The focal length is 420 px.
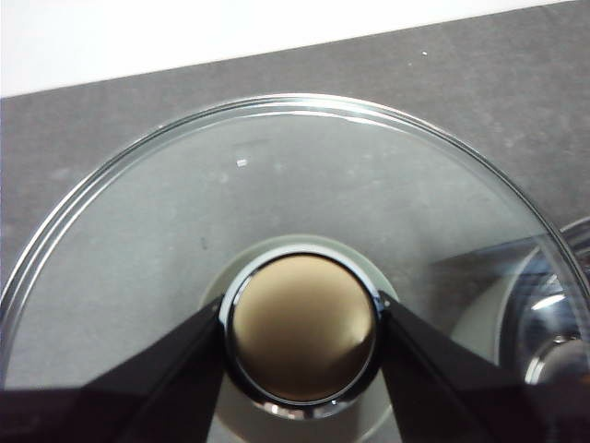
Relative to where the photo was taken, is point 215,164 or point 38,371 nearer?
point 38,371

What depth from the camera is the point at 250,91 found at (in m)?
0.572

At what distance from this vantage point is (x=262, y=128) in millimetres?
529

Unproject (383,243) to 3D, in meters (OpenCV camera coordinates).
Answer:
(0.088, 0.023, 0.449)

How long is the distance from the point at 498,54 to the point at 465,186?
9.20 inches

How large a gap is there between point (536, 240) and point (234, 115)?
0.134 meters

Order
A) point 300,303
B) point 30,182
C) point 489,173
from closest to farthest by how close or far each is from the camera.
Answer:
point 300,303 < point 489,173 < point 30,182

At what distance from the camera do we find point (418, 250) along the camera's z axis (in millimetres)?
441

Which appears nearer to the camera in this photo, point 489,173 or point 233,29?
point 489,173

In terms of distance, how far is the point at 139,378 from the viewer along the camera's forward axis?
8.2cm

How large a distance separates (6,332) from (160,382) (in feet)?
0.348

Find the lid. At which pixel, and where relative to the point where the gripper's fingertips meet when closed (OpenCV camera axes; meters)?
(277, 212), offset (-0.027, -0.038, 0.345)

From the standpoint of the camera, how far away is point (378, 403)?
12.6 centimetres

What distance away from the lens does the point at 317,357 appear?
102mm

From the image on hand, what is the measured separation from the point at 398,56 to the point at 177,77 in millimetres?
313

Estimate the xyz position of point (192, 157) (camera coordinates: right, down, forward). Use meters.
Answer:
(-0.135, -0.080, 0.516)

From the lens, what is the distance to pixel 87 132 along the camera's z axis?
1.790 ft

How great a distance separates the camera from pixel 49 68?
541mm
